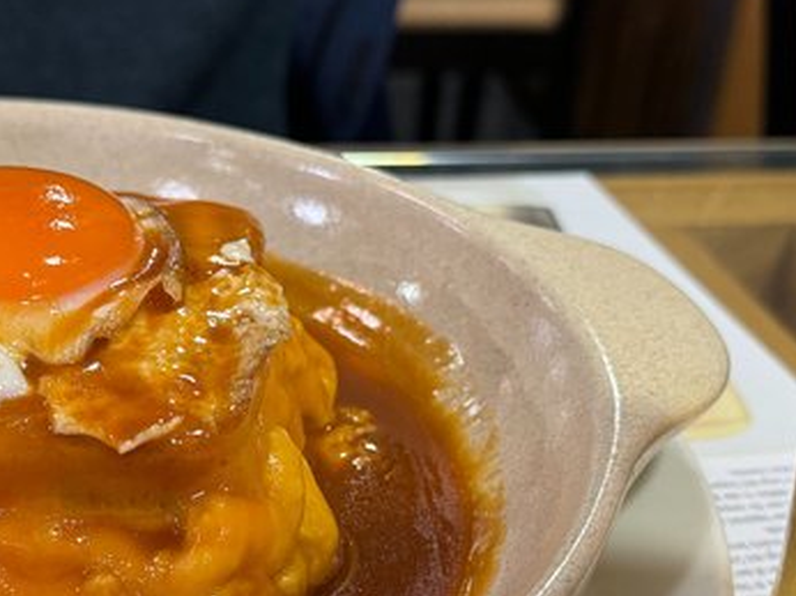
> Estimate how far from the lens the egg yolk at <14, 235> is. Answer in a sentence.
From where the picture was taken, the egg yolk at <14, 235> is about 34.1 cm away.
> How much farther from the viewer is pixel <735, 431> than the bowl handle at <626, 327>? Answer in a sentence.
In this image, pixel <735, 431> is behind the bowl handle at <626, 327> by roughly 6.9 cm.
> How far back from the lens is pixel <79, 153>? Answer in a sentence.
Pixel <79, 153> sits 41.5 cm from the camera.
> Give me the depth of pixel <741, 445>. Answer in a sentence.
Pixel <741, 445> is at a depth of 41.8 cm.
